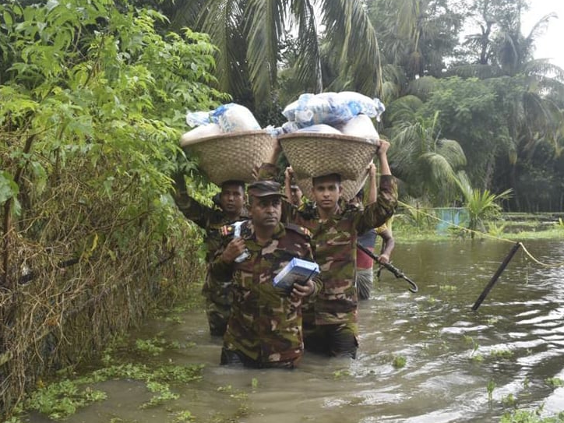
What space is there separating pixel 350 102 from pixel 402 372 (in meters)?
2.05

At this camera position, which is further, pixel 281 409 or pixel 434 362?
pixel 434 362

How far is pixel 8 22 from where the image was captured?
3.07 m

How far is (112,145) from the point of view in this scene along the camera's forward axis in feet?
12.5

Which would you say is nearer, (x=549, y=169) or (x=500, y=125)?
(x=500, y=125)

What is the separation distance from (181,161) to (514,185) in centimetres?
3577

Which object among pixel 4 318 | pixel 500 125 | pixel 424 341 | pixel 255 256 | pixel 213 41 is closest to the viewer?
pixel 4 318

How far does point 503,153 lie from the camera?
32961mm

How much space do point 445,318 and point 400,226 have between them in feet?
44.0

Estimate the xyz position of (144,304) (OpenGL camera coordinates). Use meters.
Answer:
(-1.39, -0.95, -6.11)

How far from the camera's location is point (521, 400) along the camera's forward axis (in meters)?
3.81

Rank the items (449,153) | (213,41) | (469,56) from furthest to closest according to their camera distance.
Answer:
(469,56) → (449,153) → (213,41)

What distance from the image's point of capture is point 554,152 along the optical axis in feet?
121

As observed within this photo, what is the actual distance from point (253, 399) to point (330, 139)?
1.74 m

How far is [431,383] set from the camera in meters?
4.20

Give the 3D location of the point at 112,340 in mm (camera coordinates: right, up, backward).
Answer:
(-1427, -1089, -5087)

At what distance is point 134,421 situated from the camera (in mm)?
3378

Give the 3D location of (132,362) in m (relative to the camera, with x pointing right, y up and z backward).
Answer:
(-1.14, -1.16, -4.63)

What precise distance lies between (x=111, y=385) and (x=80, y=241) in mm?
979

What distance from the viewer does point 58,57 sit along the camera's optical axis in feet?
11.1

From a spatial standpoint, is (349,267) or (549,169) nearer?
(349,267)

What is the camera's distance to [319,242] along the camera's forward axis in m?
4.60

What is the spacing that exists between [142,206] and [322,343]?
178cm
